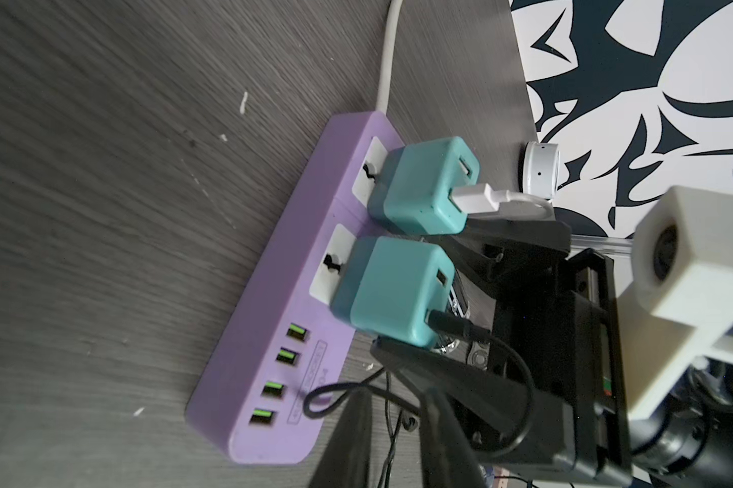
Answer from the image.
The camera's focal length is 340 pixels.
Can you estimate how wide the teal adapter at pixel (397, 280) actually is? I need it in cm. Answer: 4.9 cm.
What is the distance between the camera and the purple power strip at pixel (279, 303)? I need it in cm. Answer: 14.1 cm.
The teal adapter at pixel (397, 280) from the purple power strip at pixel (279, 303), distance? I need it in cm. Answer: 5.0 cm.
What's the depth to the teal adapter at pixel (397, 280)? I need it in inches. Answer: 5.7 in.
